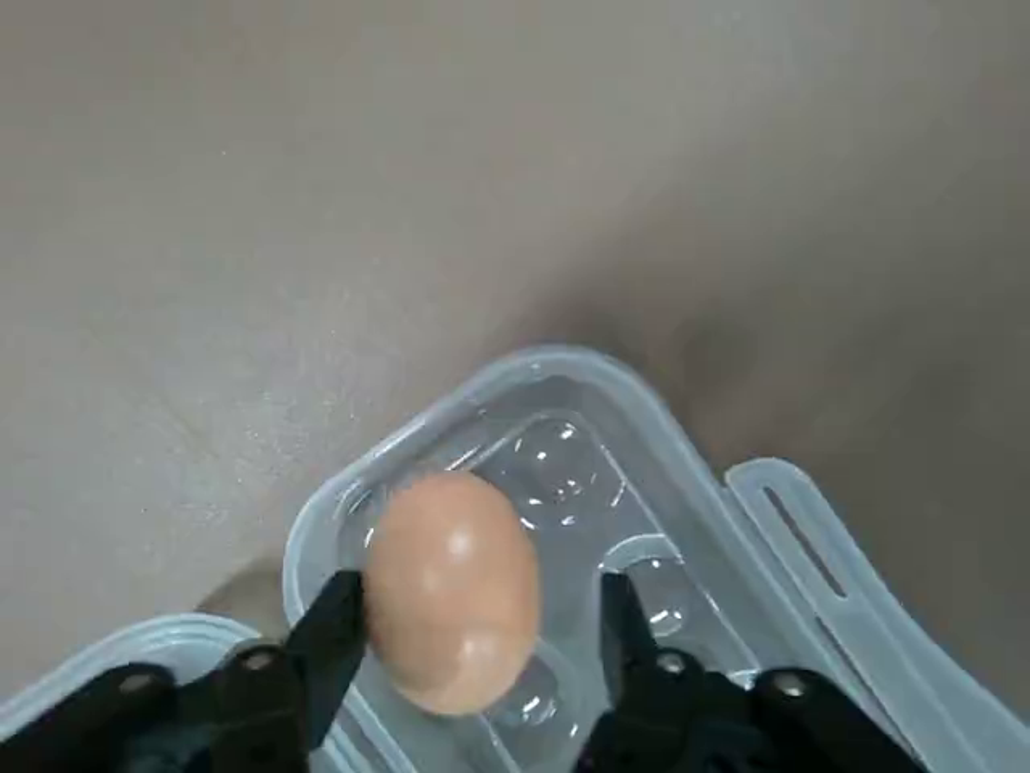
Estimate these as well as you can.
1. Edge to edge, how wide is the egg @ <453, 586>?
0.039 metres or so.
